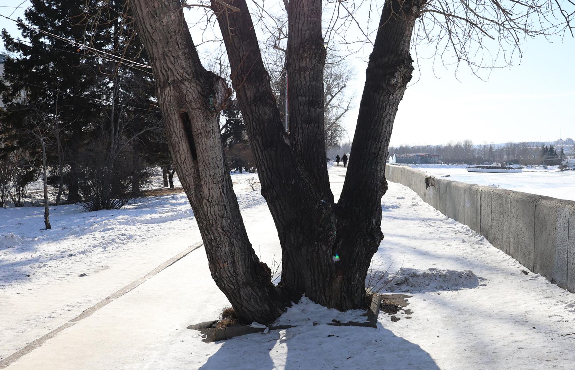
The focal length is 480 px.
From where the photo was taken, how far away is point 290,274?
5227 millimetres

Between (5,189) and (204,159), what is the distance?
63.7ft

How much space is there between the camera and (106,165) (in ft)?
57.8

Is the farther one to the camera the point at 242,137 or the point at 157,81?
the point at 242,137

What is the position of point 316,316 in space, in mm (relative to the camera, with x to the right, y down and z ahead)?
(297, 1368, 4969)

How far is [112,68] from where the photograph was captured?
2090 centimetres

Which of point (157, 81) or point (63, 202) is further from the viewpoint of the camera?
point (63, 202)

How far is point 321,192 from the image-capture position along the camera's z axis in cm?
505

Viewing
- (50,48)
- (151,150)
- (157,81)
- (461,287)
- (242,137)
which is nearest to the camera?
(157,81)

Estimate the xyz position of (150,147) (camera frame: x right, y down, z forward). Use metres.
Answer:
(-6.73, -1.83, 23.38)

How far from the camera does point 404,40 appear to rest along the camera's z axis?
4.87 m

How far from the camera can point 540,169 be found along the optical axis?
5693 cm

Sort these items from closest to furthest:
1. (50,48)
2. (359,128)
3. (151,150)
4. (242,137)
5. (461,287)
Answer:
1. (359,128)
2. (461,287)
3. (50,48)
4. (151,150)
5. (242,137)

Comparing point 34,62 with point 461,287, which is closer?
point 461,287

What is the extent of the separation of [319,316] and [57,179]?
19475 mm

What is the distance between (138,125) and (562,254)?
20298mm

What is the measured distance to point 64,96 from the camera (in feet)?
67.8

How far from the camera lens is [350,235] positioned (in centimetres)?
499

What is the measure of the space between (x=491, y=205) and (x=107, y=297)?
6643 mm

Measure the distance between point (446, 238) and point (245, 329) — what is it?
19.8 ft

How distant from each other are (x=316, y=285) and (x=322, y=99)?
2.02 m

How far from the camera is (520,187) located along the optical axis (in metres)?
22.7

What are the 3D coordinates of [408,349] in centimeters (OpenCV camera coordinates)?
(109, 147, 429)
